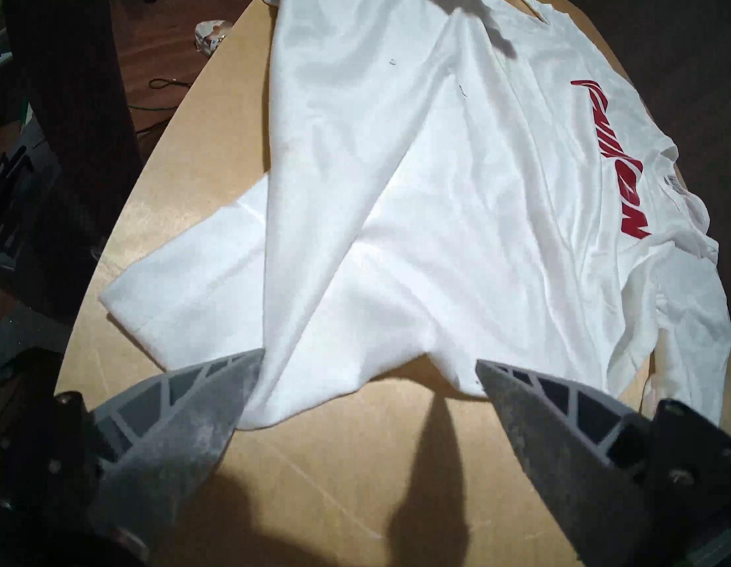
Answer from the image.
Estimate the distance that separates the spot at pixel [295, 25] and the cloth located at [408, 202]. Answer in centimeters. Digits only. 13.0
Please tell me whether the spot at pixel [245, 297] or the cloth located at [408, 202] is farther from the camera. cloth located at [408, 202]
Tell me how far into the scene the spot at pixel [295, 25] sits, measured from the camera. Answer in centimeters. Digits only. 17.2
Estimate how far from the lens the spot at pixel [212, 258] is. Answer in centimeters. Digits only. 12.5
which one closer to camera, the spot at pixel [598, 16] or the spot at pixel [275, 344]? spot at pixel [275, 344]
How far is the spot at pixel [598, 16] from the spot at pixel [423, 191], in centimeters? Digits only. 183.5
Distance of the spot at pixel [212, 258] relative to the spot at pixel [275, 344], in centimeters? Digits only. 4.3
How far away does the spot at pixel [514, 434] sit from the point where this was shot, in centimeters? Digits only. 8.5
